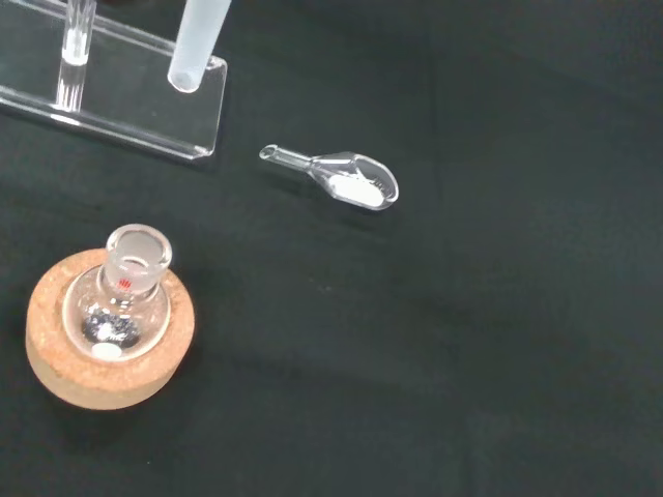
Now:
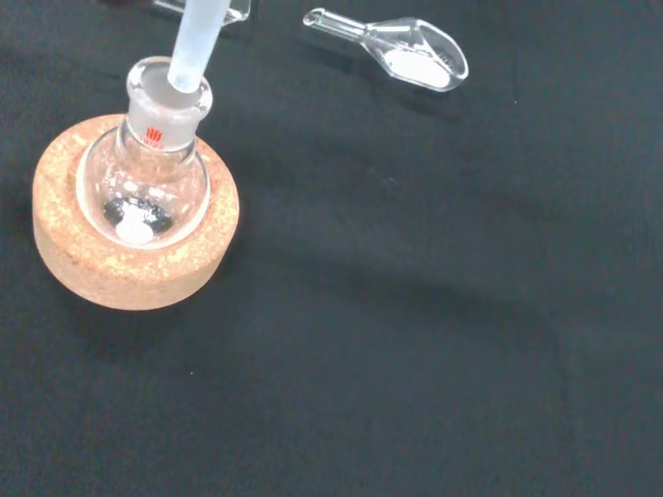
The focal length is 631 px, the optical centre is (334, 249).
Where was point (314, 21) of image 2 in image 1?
[268, 155]
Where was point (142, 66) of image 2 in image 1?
[118, 233]
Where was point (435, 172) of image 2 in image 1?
[367, 280]
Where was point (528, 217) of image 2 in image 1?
[446, 319]
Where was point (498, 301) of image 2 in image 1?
[414, 394]
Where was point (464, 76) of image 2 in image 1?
[395, 199]
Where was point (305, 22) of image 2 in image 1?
[261, 155]
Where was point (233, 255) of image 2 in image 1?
[189, 358]
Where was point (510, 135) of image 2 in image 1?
[434, 245]
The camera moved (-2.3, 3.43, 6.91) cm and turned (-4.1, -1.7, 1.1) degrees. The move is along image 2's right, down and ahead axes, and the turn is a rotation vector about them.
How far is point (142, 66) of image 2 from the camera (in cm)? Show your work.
Same point in image 1: (118, 233)
Lens distortion: small
With the camera's turn undone = (118, 233) rotated by (4.1, 1.7, -1.1) degrees = (137, 192)
Shift in y = 192 - 66 = 126 px
Pixels from centre = 192 - 249 = -57 px
Depth = (focal length × move down - pixels from centre × move ahead) / shift = (631 × 3.43 - (-57) × 6.91) / 126 = (2164.33 - (-393.87)) / 126 = 2558.2 / 126 = 20.3 cm
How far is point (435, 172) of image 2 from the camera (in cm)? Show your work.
Same point in image 1: (367, 280)
Lens distortion: small
With the camera's turn undone = (367, 280) rotated by (4.1, 1.7, -1.1) degrees = (386, 234)
Shift in y = 234 - 172 = 62 px
Pixels from centre = 234 - 249 = -15 px
Depth = (focal length × move down - pixels from centre × move ahead) / shift = (631 × 3.43 - (-15) × 6.91) / 62 = (2164.33 - (-103.65)) / 62 = 2267.98 / 62 = 36.6 cm
